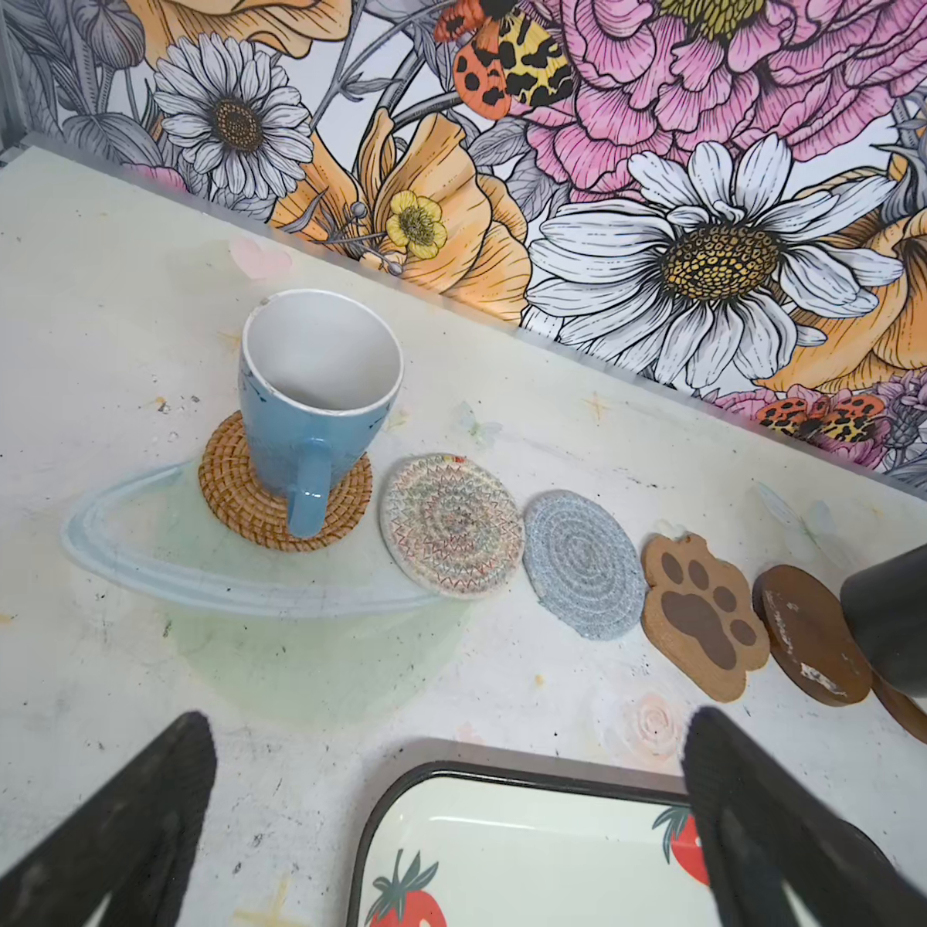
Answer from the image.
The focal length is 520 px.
Q: Right or left: which way to slide the gripper toward the light blue cup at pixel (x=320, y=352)?
A: left
Q: how far till the fingertips are even with the light blue cup
In cm, please. Leave out the unit.
A: 24.0
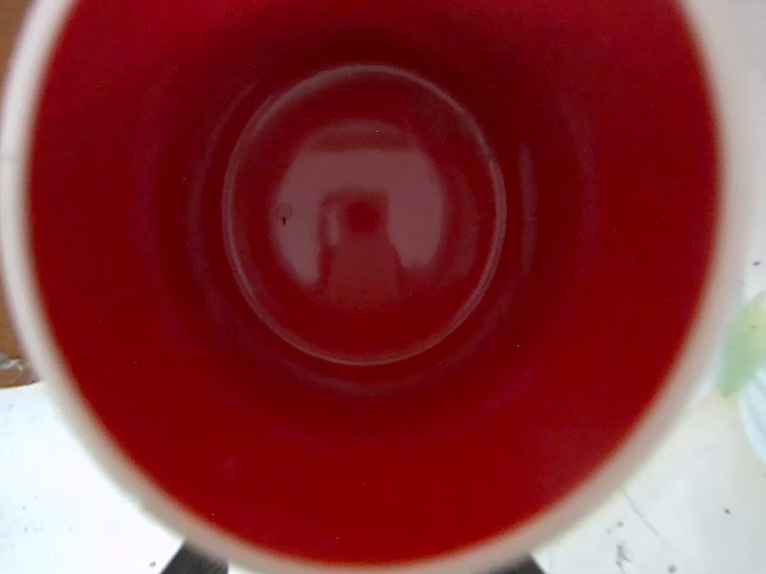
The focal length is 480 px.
Q: how far till the fingertips are even with the red-inside mug
In cm, please. Leave out the unit.
A: 6.7
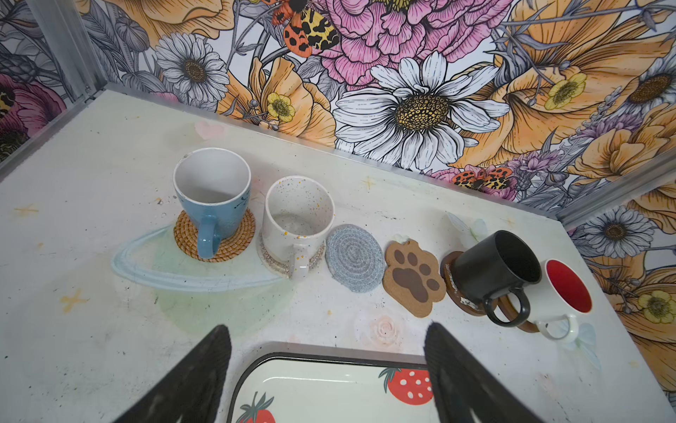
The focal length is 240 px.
Q: how far till the fingertips are even with the grey-blue coaster at pixel (x=355, y=260)
In cm, please. Leave out the unit.
A: 24.8
